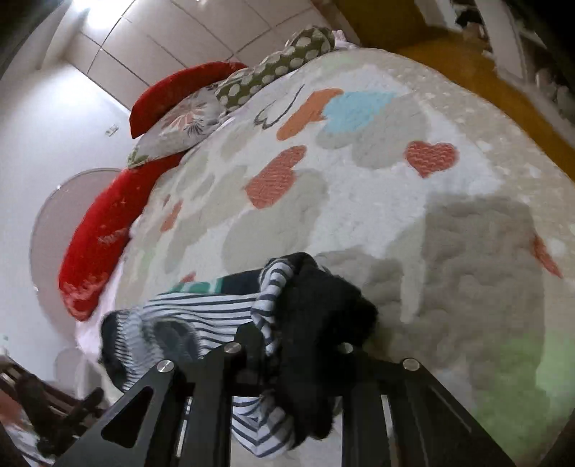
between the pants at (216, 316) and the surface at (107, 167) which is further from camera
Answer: Probably the surface at (107, 167).
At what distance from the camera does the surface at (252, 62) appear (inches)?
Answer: 58 inches or so.
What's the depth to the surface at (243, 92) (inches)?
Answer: Estimated at 21 inches.
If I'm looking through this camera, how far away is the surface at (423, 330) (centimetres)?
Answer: About 9 centimetres from the camera.
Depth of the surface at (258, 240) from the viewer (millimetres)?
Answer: It's 203 millimetres away.
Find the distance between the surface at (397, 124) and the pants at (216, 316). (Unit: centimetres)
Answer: Roughly 23 centimetres.
